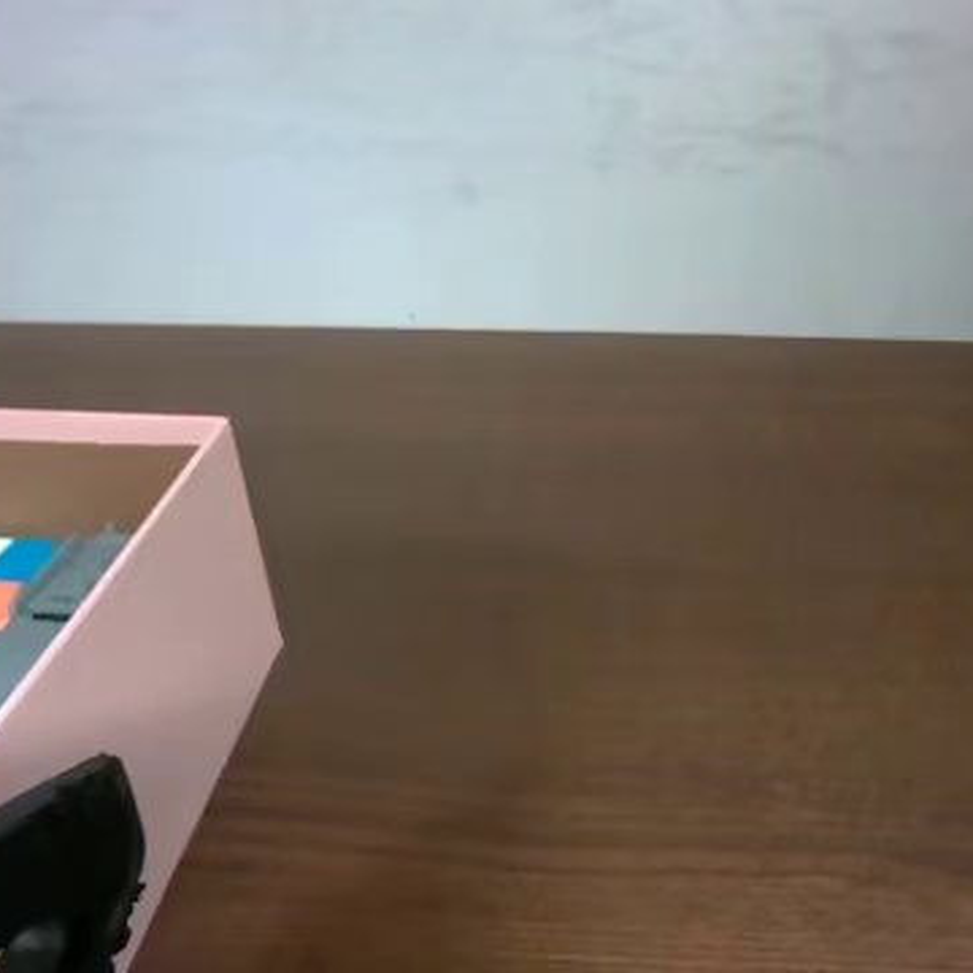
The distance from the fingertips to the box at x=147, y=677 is 195 mm.
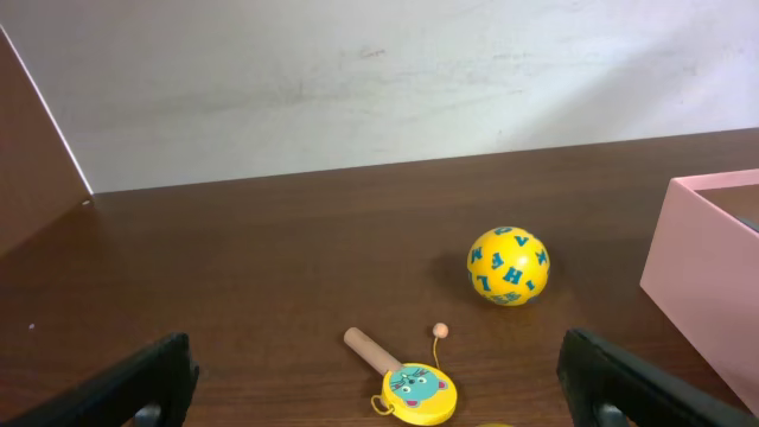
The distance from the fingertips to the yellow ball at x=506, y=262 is 225 mm.
